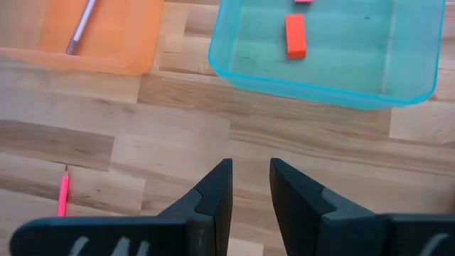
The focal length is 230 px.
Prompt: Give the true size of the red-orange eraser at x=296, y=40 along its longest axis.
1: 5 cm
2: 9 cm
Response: 1

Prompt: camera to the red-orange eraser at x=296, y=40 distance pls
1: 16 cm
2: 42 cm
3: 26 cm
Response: 3

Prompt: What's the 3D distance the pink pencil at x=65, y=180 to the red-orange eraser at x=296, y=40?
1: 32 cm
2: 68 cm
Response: 1

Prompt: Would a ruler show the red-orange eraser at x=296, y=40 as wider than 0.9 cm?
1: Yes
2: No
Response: 1

